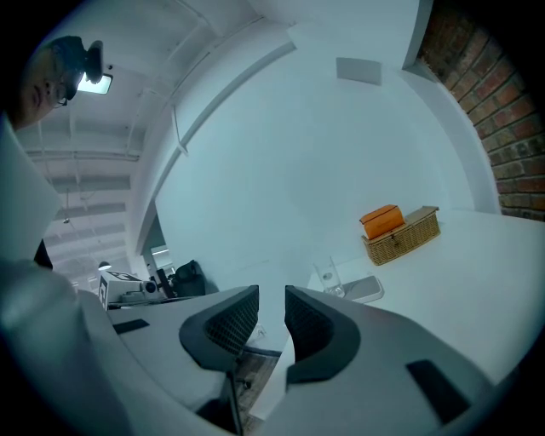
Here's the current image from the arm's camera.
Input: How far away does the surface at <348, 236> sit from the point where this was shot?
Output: 539 millimeters.
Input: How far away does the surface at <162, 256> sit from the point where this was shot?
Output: 3652 millimeters.
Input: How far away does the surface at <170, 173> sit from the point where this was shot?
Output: 1124 millimeters.
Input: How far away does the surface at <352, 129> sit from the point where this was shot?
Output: 470 millimeters.
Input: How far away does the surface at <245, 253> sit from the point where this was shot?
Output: 795 millimeters.
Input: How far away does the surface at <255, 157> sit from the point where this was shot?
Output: 688 millimeters.
